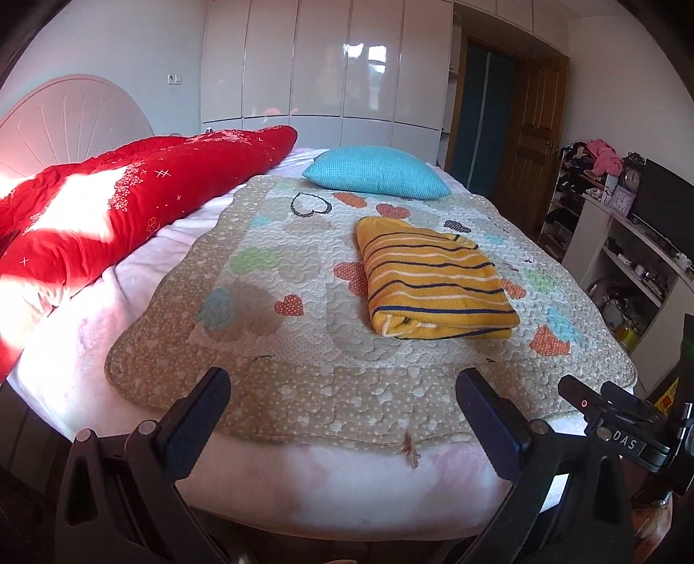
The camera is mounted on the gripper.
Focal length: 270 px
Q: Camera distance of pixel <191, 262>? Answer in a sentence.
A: Pixel <191, 262> appears at a camera distance of 0.416 m.
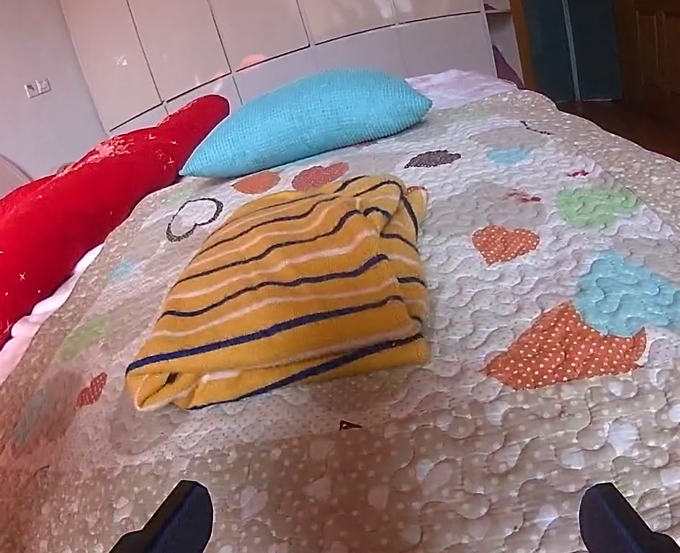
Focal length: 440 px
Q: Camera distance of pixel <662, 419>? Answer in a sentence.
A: Pixel <662, 419> appears at a camera distance of 0.170 m.
